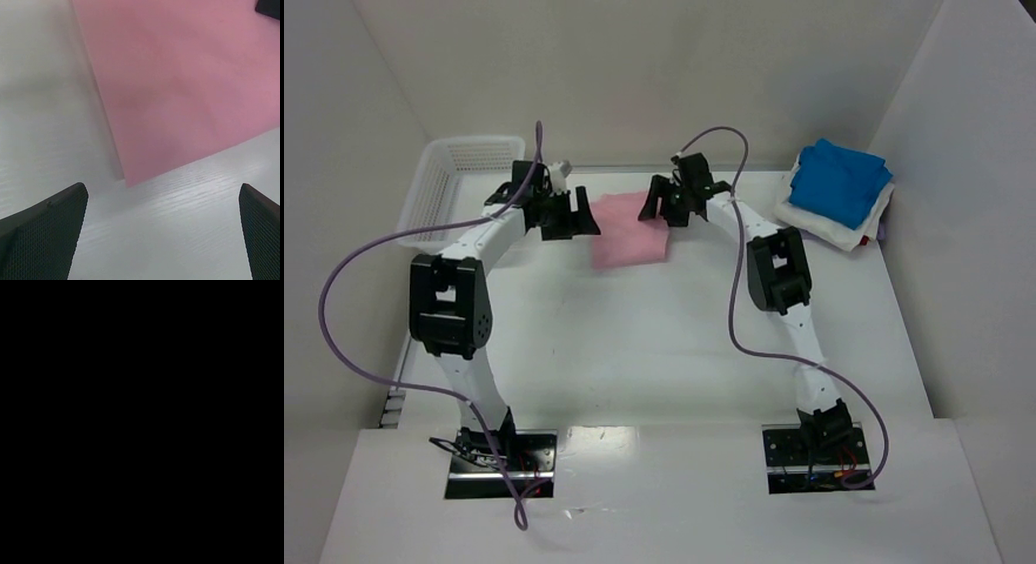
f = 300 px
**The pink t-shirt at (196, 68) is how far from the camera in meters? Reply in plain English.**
It's about 0.24 m away.

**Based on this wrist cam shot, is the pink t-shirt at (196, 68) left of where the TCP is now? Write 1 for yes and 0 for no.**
0

